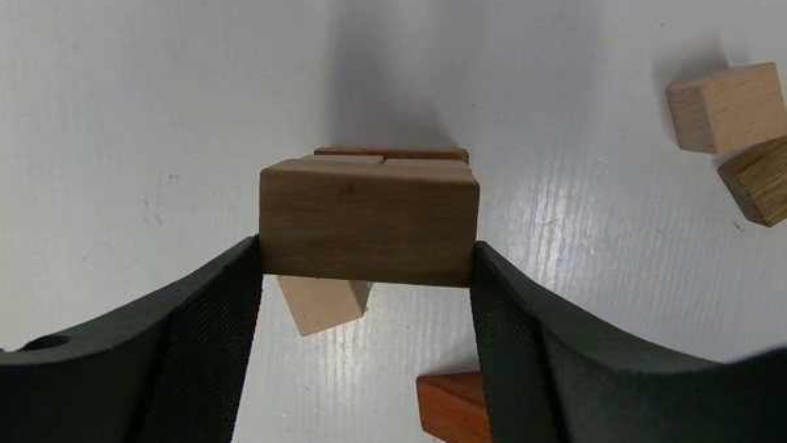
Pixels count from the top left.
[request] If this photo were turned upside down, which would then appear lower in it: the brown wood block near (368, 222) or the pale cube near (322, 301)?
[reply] the brown wood block
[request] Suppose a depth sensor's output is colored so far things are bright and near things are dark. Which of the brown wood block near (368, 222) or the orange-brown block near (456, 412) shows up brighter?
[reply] the orange-brown block
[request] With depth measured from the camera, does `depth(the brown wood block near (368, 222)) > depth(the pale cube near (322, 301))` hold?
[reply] no
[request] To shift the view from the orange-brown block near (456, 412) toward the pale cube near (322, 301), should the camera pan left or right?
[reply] left
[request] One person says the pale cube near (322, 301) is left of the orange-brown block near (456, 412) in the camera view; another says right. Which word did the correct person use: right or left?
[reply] left
